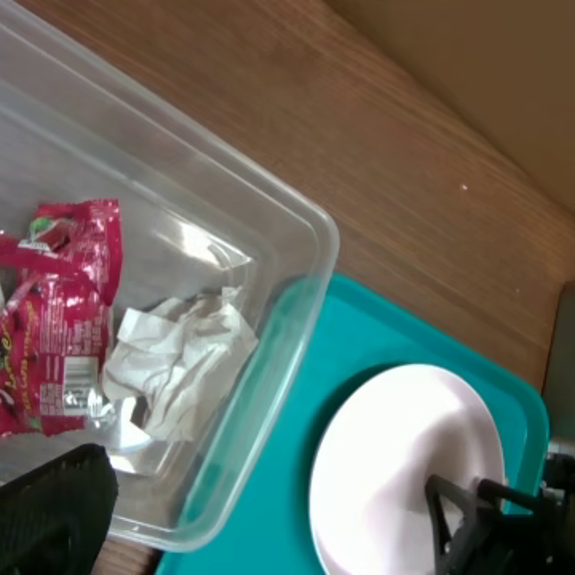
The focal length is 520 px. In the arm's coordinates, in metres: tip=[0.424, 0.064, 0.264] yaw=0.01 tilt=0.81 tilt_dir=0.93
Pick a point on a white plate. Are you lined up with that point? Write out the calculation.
White plate: at (412, 428)
Where the gripper would land if lowered straight down: (134, 400)
Offset right in the picture ≈ 0.216 m
Offset up in the picture ≈ -0.026 m
Picture right, in the arm's axes = (cos(yaw), sin(yaw)) = (cos(0.01), sin(0.01)) = (1.000, 0.010)
Picture up, in the arm's axes = (-sin(yaw), cos(yaw)) = (-0.010, 1.000)
Move = offset right × picture right + offset up × picture up = 0.216 × (1.000, 0.010) + (-0.026) × (-0.010, 1.000) = (0.216, -0.024) m
Target = tip + move = (0.424, 0.064) + (0.216, -0.024) = (0.640, 0.040) m
Distance to move = √(0.216² + (-0.024)²) = 0.217 m
Lined up (within 0.02 m)? 0.217 ≥ 0.02, so no
